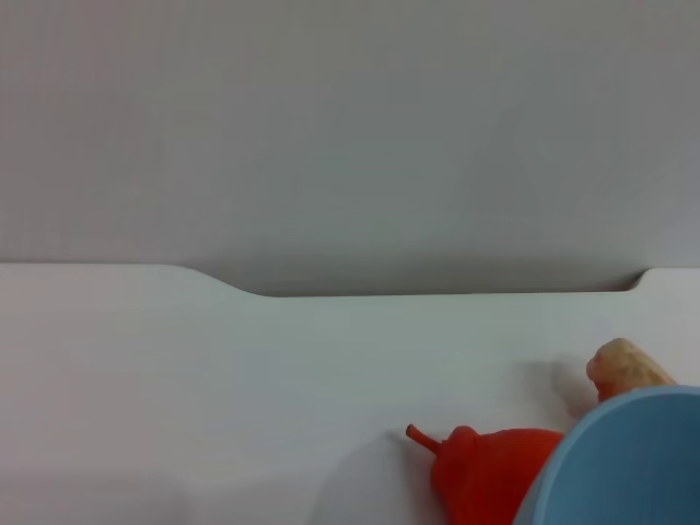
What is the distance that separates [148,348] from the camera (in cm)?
32.3

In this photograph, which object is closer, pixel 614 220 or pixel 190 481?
pixel 190 481

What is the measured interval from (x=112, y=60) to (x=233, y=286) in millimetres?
163

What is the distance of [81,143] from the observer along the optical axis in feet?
0.95

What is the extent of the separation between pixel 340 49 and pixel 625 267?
34.3 cm

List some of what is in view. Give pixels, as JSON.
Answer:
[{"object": "bowl", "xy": [634, 459]}]

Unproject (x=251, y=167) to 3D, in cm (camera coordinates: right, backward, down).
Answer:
(-4.5, -32.8, -4.8)

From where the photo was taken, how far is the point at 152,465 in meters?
0.28

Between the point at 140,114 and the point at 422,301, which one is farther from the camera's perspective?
the point at 422,301

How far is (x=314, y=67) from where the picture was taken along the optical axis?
292mm

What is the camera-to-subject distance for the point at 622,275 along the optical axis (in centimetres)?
53.9

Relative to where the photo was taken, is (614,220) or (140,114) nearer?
(140,114)

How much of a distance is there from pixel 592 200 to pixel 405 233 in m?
0.13

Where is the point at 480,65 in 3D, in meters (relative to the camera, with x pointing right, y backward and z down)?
(0.065, -0.318, -0.095)

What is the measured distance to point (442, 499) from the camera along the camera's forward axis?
32.3 cm

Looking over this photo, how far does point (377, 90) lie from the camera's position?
312 millimetres

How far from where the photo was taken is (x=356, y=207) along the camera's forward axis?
374 mm

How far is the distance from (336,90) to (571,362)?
0.25 m
